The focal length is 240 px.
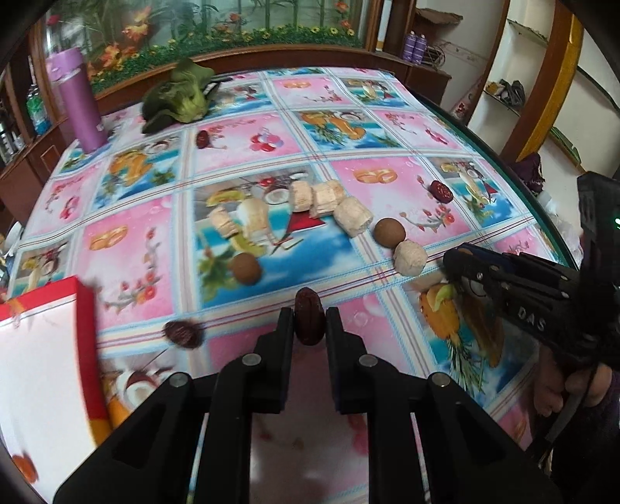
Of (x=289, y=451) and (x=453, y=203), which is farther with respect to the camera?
(x=453, y=203)

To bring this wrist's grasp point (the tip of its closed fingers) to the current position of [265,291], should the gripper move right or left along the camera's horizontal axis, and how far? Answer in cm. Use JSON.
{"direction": "left", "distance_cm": 2.9}

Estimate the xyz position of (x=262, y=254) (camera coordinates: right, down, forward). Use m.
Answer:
(-0.034, -0.001, 0.179)

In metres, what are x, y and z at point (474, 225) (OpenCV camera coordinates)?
(0.188, -0.034, 0.218)

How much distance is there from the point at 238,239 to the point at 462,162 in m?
0.338

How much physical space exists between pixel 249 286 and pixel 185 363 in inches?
2.79

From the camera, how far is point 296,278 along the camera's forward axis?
17.0cm

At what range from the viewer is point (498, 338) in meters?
0.148

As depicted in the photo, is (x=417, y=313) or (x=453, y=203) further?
(x=453, y=203)

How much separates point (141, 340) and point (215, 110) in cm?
35.1

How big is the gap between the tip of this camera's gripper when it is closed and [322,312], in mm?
14

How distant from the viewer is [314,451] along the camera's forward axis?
4.18 inches

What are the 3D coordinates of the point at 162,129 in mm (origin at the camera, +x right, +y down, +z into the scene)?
(-228, -198, 284)

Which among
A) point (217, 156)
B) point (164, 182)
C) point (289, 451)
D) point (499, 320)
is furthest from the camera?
point (217, 156)

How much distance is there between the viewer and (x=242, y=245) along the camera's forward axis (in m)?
0.182

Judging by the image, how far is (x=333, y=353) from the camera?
0.088m

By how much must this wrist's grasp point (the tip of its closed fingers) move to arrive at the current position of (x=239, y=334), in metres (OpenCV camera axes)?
(-0.044, 0.016, 0.014)

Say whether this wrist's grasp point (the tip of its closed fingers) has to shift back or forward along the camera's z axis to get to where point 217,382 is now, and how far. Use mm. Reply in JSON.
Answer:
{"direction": "back", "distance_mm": 67}

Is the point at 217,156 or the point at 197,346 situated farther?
the point at 217,156

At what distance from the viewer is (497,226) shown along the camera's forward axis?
0.732 ft

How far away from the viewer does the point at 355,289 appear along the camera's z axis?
168 mm

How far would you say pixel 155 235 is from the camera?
18.0 centimetres

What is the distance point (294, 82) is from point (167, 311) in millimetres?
455

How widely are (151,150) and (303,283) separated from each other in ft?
0.919

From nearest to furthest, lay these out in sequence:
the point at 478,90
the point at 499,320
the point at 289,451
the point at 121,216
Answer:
the point at 289,451, the point at 499,320, the point at 121,216, the point at 478,90

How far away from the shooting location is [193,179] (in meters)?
0.219

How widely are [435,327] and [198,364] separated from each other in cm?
16.8
